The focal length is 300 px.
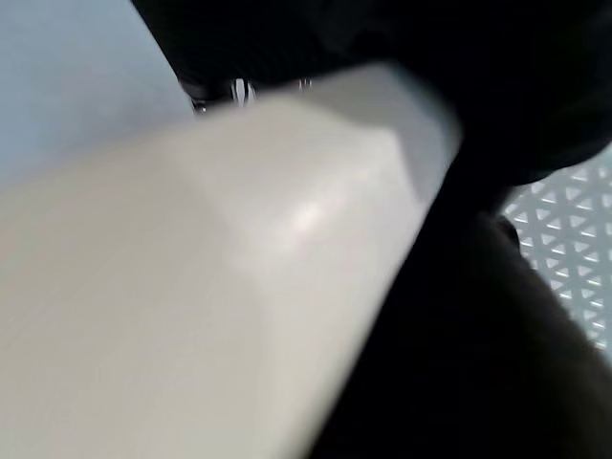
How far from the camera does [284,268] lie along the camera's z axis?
0.142ft

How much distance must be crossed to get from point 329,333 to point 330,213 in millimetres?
19

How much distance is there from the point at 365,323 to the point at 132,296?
0.034 meters

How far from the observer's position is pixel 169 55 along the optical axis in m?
0.061

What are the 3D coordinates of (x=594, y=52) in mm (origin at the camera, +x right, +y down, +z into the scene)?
(40, -28, 41)

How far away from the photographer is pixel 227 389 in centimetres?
3.7

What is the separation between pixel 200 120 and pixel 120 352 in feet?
0.114

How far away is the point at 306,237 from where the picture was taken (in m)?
0.046

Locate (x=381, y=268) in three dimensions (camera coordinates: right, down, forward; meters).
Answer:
(0.012, 0.004, 0.052)

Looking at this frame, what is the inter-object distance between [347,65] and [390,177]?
0.020 meters

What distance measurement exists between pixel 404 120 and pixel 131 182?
0.048 m

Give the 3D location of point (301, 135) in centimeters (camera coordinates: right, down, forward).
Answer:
(-0.2, -1.8, 4.9)

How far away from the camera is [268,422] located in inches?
1.49

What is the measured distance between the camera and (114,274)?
0.037 metres

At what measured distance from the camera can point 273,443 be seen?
3.8cm

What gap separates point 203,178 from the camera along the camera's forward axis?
4.4 centimetres

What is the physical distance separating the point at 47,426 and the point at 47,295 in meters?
0.024

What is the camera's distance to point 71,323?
34mm
